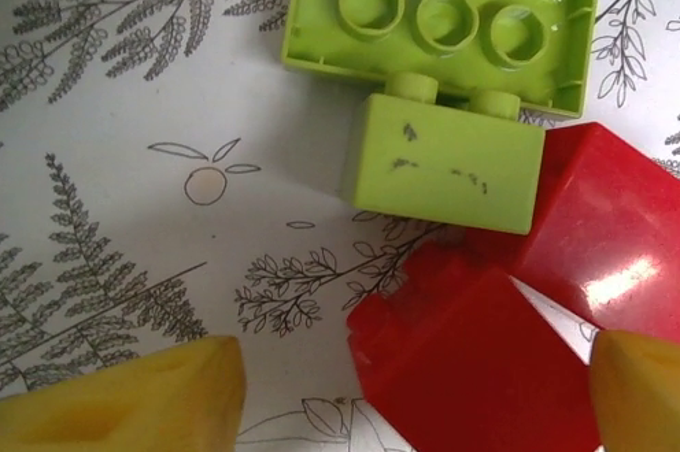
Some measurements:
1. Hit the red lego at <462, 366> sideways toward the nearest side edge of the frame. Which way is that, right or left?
right
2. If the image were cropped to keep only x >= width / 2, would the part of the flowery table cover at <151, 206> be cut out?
yes
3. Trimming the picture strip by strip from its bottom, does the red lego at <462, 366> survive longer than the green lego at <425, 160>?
no
